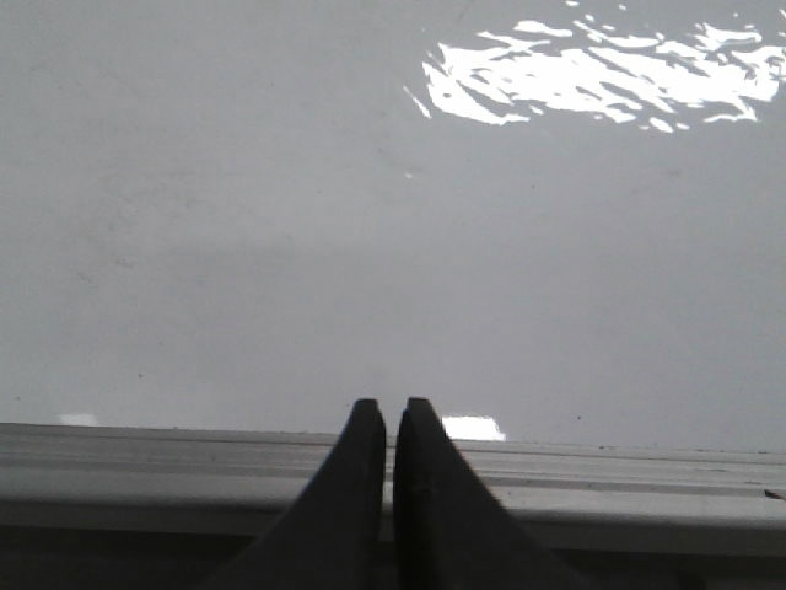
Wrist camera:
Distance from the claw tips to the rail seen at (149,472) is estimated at 8.2 cm.
